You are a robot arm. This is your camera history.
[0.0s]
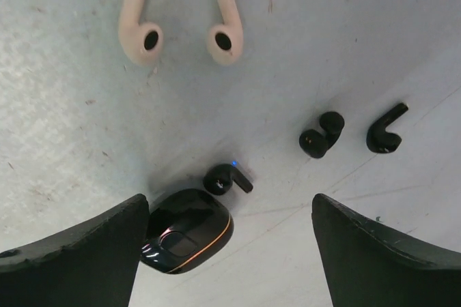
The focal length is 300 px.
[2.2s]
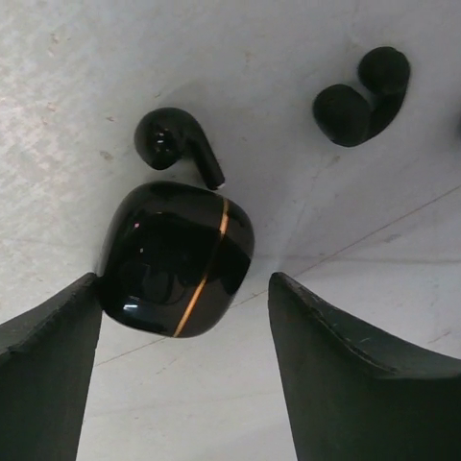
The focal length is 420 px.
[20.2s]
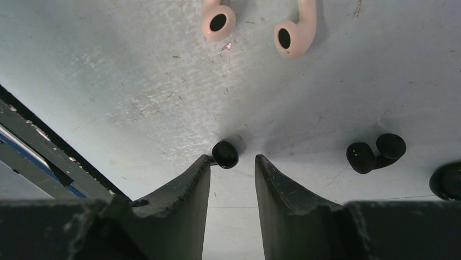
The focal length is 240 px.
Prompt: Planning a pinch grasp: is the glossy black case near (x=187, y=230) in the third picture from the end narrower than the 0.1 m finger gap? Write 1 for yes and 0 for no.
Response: 1

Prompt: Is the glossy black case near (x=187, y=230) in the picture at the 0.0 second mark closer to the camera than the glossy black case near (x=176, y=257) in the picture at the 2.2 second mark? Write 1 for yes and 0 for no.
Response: 0

